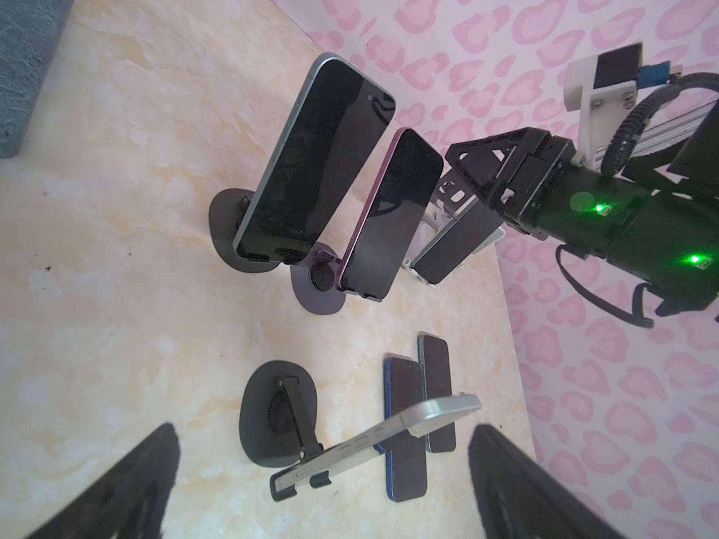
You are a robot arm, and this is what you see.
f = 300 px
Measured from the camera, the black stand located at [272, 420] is 0.256 metres away.
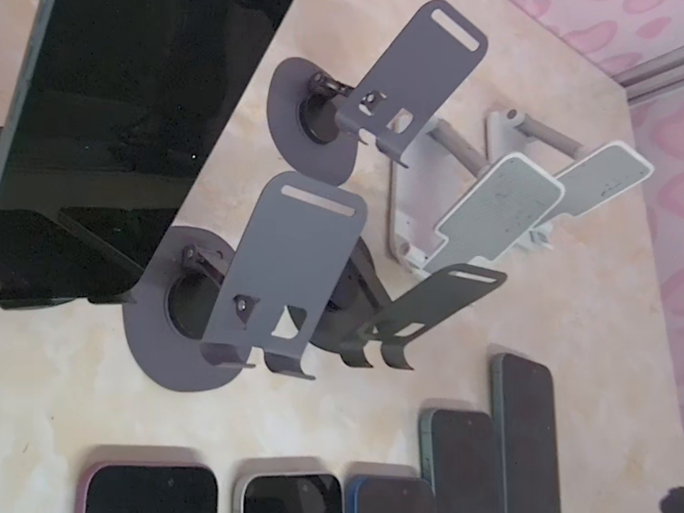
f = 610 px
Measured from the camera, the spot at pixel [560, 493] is 0.547 metres away.
